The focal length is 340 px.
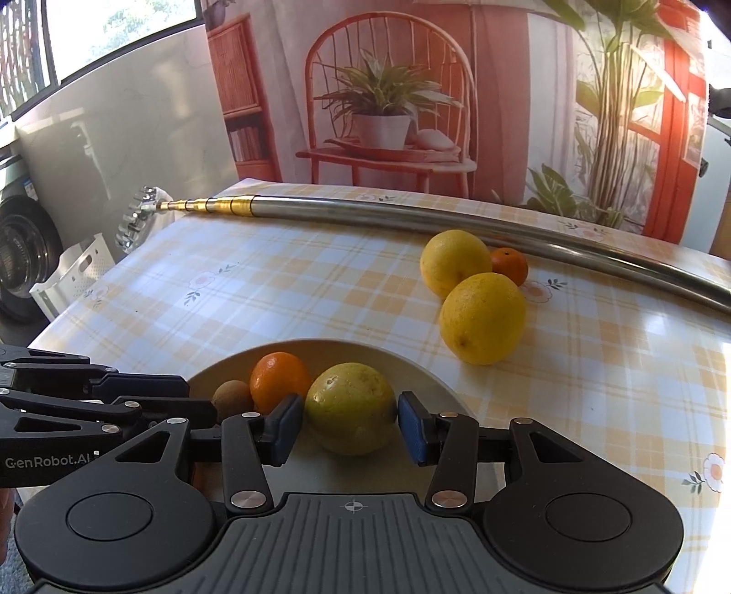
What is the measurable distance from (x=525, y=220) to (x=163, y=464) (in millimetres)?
446

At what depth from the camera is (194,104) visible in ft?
3.33

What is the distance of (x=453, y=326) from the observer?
0.683 feet

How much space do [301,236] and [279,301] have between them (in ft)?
0.39

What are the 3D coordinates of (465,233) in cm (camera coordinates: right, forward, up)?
(9.1, 25.6, 6.7)

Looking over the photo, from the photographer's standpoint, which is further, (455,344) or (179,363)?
(179,363)

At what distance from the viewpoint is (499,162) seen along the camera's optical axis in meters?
0.65

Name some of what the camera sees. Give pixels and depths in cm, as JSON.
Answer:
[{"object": "yellow-green fruit", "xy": [351, 409], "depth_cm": 12.7}, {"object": "long metal telescopic pole", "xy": [411, 217], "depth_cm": 35.6}, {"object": "cream bowl", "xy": [425, 374], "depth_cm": 18.7}, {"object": "small mandarin", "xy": [509, 265], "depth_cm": 26.6}, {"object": "white crate", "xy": [73, 274], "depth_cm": 89.0}]

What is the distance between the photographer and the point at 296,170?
0.92m

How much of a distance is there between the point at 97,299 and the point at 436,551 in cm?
47.6

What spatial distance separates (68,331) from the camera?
317 mm

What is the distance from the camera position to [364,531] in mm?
50

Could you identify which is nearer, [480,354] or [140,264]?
[480,354]

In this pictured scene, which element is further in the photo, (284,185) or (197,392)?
(284,185)

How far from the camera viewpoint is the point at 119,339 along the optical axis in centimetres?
29.3

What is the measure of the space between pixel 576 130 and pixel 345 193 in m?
0.50

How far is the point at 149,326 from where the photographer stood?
11.96 inches

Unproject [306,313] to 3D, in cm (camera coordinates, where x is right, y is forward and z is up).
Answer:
(-3.7, 29.2, 0.5)
